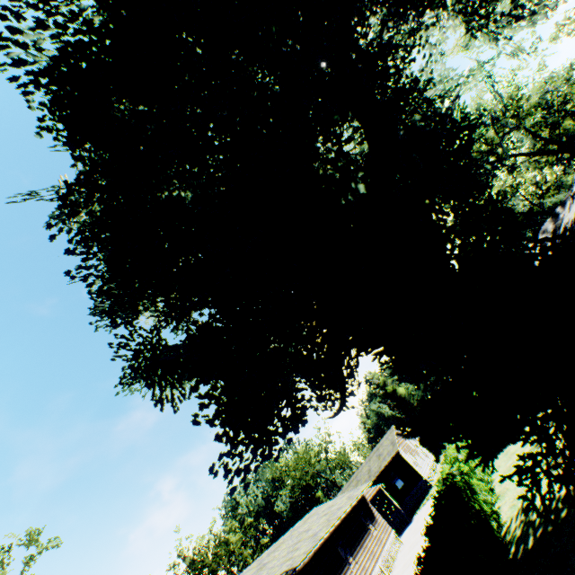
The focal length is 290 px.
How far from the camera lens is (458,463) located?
15047 millimetres

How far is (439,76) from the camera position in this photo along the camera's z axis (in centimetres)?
1731

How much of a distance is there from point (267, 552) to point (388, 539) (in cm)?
977

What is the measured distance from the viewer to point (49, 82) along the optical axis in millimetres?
10000

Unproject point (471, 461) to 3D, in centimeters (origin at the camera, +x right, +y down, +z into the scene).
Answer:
(1053, 997, 1648)

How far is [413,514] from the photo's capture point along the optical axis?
28719 millimetres

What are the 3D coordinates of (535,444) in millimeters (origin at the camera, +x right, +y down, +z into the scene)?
(12313, 7771, 14250)

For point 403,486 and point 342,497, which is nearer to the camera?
point 342,497

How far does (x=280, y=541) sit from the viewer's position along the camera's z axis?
2223 cm

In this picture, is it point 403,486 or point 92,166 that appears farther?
point 403,486

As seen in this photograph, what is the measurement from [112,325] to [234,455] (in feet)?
46.6

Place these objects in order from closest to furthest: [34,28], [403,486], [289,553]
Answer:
[34,28]
[289,553]
[403,486]

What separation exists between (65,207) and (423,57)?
1723 cm

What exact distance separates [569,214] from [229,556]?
222 ft

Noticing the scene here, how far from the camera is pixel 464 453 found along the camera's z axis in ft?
56.6

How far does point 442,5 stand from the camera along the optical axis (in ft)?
35.7

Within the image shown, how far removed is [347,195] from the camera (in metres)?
13.3

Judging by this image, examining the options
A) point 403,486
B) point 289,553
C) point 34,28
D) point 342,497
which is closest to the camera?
point 34,28

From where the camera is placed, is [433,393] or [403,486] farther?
[403,486]

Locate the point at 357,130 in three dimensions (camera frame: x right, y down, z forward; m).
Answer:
(2.36, -5.31, 9.73)

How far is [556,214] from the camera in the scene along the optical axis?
26344 mm

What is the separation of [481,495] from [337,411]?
6756 millimetres

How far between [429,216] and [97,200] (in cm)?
1595
